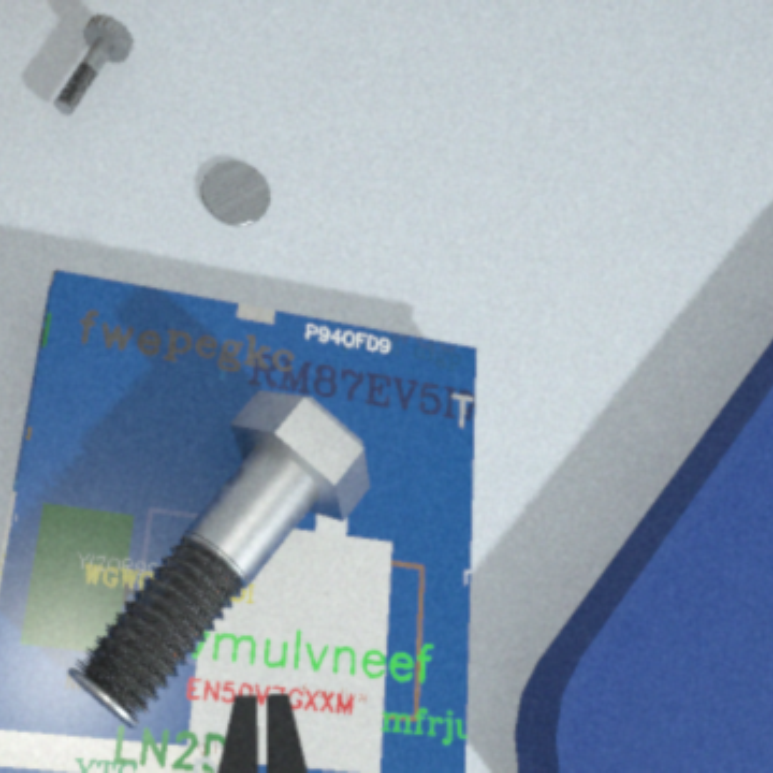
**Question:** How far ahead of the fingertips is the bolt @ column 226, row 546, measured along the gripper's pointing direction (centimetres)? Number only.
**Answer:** 11.4

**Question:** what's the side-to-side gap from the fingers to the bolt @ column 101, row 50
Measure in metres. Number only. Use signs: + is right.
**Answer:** -0.045

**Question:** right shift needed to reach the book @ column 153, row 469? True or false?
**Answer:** False.

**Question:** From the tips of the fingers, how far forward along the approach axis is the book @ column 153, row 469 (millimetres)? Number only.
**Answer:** 142

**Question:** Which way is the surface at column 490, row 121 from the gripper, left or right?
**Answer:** right

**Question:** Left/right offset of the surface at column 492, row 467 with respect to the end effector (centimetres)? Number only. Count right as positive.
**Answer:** 6.8

